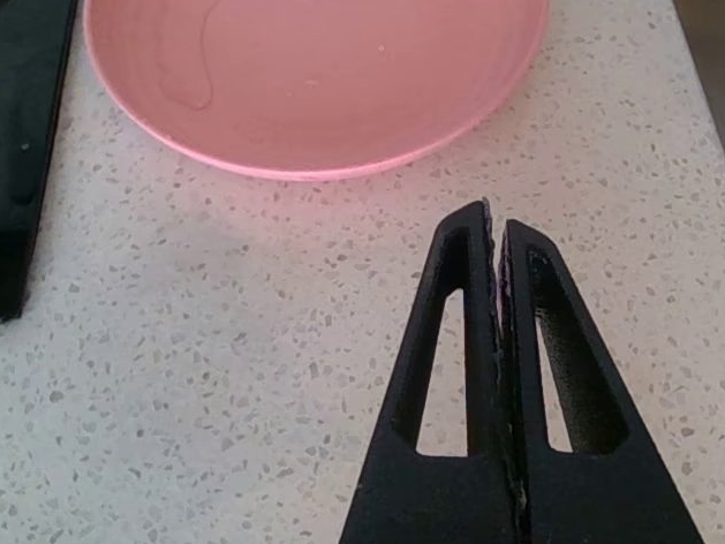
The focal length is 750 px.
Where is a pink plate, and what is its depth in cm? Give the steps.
Pixel: (316, 7)
Opposite edges: (85, 10), (548, 10)
Size in pixels = 548 - 85 = 463 px
Physical size ≈ 20.5 cm
Distance from the camera = focal length · physical size / size in pixels = 750 · 20.5 / 463 = 33.2 cm
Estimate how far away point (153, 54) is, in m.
0.338
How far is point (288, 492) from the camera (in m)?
0.260
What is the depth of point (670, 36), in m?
0.358
